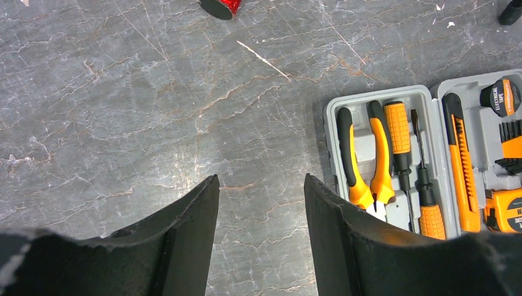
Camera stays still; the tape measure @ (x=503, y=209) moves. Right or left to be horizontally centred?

left

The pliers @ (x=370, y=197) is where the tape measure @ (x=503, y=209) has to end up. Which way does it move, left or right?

left

